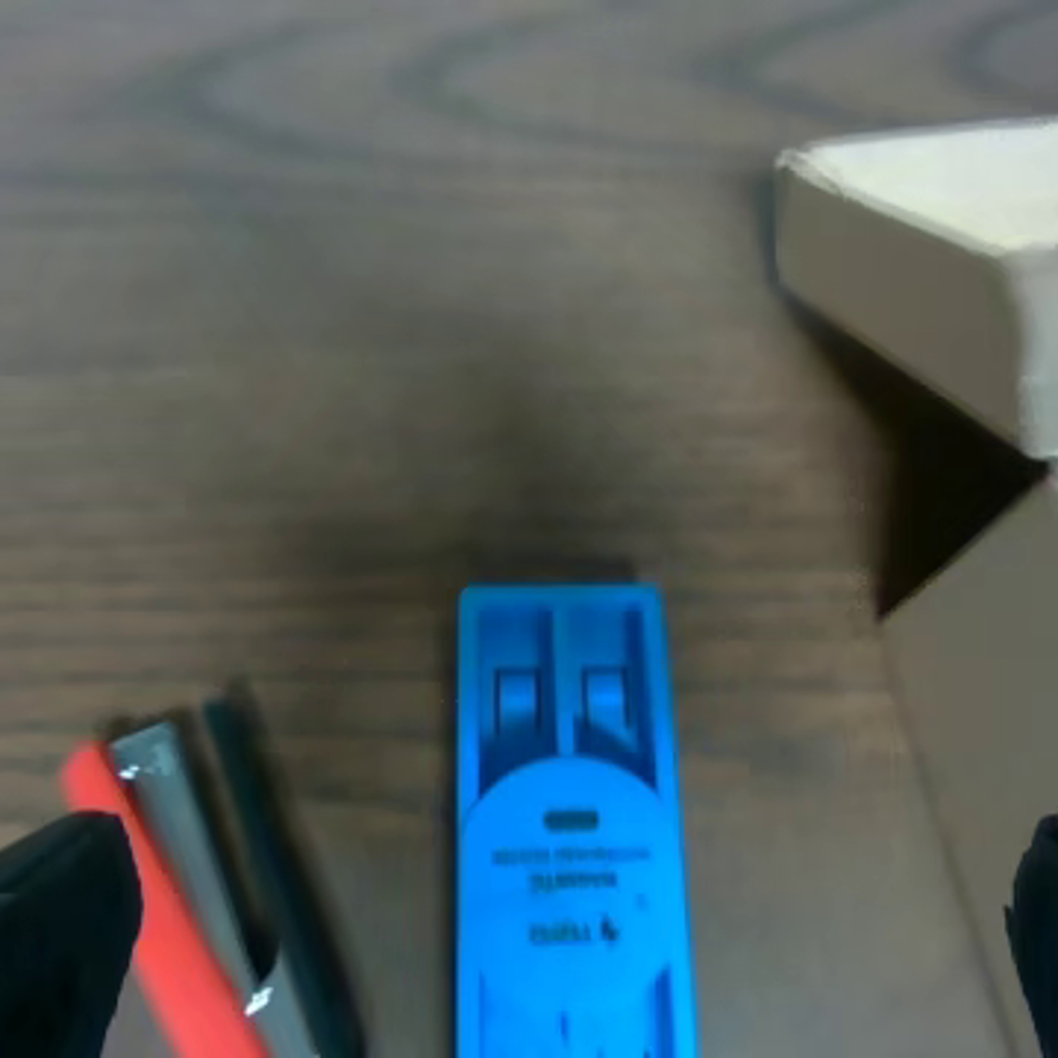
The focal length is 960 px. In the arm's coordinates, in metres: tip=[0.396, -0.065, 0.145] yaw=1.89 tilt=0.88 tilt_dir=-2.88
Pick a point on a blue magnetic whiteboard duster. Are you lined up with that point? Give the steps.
Blue magnetic whiteboard duster: at (571, 850)
Where the gripper would land, going straight down: (521, 916)
Gap right in the image: about 0.011 m
Gap up in the image: about 0.014 m
Image right, in the arm's axes = (cos(yaw), sin(yaw)) = (cos(1.89), sin(1.89)) = (-0.314, 0.949)
Image up, in the arm's axes = (-sin(yaw), cos(yaw)) = (-0.949, -0.314)
Move = gap right * image right + gap up * image up = 0.011 * (-0.314, 0.949) + 0.014 * (-0.949, -0.314) = (-0.017, 0.006) m
Goal = tip + move = (0.396, -0.065) + (-0.017, 0.006) = (0.379, -0.059) m
Distance to move = sqrt((-0.017)^2 + 0.006^2) = 0.018 m
Lined up (within 0.02 m)? 0.018 < 0.02, so yes
